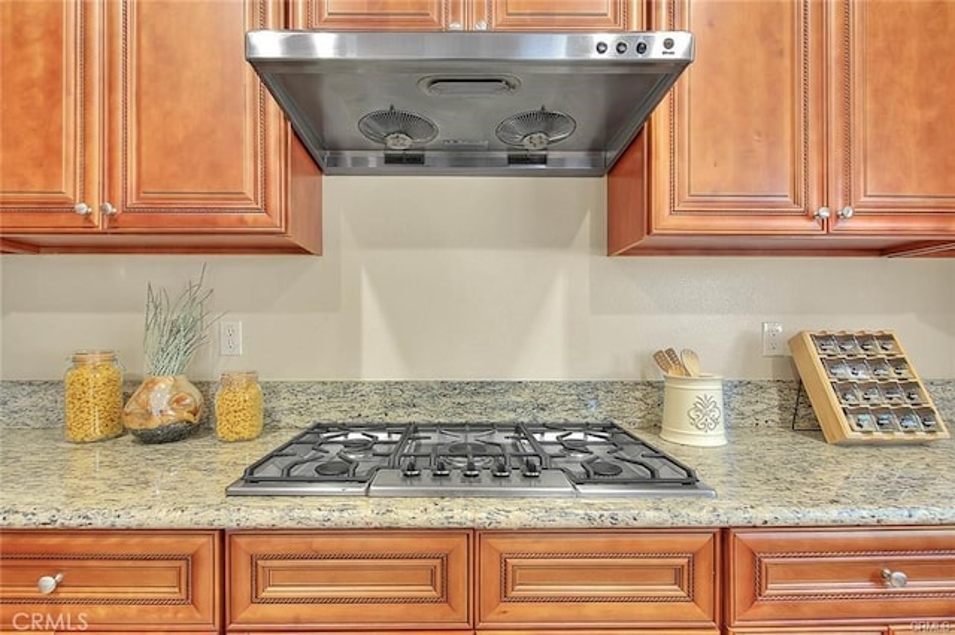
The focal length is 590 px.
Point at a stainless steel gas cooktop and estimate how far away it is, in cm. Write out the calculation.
Location: (467, 464)
Edge pixels: (252, 464), (714, 491)
Apparent span = sqrt((714 - 252)**2 + (491 - 464)**2) = 463 px
Real span ~ 83.7 cm
Depth = focal length * real span / apparent span = 590 * 83.7 / 463 = 106.7 cm
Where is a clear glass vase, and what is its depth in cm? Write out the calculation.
Location: (163, 409)
Edge pixels: (123, 424), (202, 395)
Apparent span = sqrt((202 - 123)**2 + (424 - 395)**2) = 84 px
Real span ~ 17.5 cm
Depth = focal length * real span / apparent span = 590 * 17.5 / 84 = 122.9 cm
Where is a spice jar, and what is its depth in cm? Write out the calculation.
Location: (93, 397)
Edge pixels: (91, 440), (96, 351)
Apparent span = sqrt((96 - 91)**2 + (440 - 351)**2) = 89 px
Real span ~ 19.2 cm
Depth = focal length * real span / apparent span = 590 * 19.2 / 89 = 127.3 cm
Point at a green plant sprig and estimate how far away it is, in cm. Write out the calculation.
Location: (175, 327)
Edge pixels: (155, 374), (203, 267)
Apparent span = sqrt((203 - 155)**2 + (374 - 267)**2) = 117 px
Real span ~ 26.7 cm
Depth = focal length * real span / apparent span = 590 * 26.7 / 117 = 134.6 cm
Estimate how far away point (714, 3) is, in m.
1.131
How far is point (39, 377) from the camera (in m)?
1.389
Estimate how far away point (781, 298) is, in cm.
141.1
